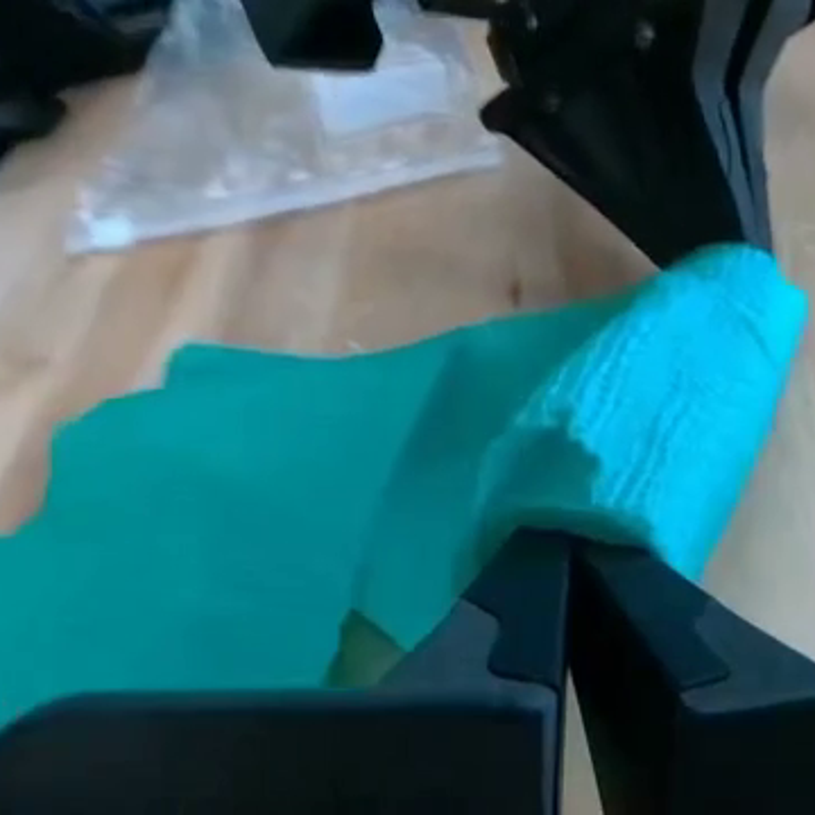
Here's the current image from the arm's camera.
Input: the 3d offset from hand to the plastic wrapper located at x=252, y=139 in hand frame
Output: 11.0 centimetres left, 5.5 centimetres up, 21.5 centimetres forward.
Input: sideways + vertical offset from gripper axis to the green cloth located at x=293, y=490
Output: 6.0 centimetres left, 2.4 centimetres down.
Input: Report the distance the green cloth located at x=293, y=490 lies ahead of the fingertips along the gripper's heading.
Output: 6.2 centimetres.
